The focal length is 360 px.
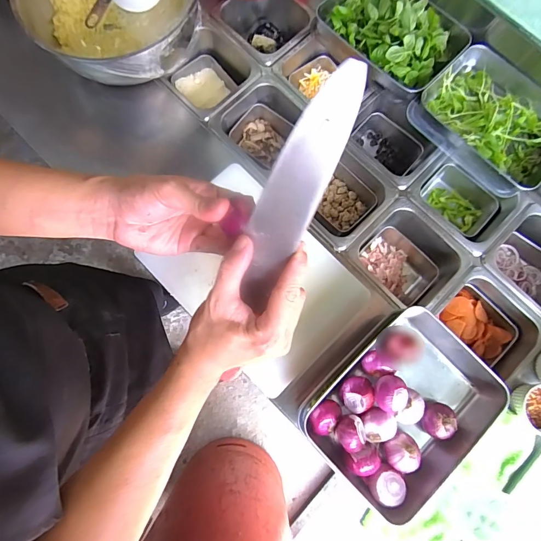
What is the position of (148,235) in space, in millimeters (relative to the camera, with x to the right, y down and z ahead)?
(-122, -35, 358)

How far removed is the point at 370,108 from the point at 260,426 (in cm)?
112.0

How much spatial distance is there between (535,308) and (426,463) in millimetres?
332

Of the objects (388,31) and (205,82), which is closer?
(388,31)

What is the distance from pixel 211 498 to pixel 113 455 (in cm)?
59.2

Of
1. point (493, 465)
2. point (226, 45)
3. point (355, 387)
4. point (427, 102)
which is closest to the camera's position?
point (355, 387)

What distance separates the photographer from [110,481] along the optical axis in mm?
311

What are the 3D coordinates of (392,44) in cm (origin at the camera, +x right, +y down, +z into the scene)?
(22.0, -40.8, 64.6)

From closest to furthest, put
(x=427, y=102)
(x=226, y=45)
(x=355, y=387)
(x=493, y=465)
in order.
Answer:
(x=355, y=387) → (x=493, y=465) → (x=427, y=102) → (x=226, y=45)

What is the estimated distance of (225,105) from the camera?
26.59 inches

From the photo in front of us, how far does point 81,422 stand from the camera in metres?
0.406

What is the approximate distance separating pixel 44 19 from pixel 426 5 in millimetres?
709

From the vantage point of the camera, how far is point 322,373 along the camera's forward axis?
23.31 inches

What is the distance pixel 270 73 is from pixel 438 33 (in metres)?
0.320

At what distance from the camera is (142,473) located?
0.318m

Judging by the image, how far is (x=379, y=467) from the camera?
0.496 m

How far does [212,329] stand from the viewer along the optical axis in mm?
319

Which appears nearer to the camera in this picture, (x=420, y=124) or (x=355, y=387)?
(x=355, y=387)

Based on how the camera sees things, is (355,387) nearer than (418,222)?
Yes

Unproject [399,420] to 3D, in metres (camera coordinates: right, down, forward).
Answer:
(0.185, 0.215, 0.512)

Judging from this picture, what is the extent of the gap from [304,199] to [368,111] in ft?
1.711

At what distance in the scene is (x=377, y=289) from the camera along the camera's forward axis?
62.2cm

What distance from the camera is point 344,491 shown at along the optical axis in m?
1.216
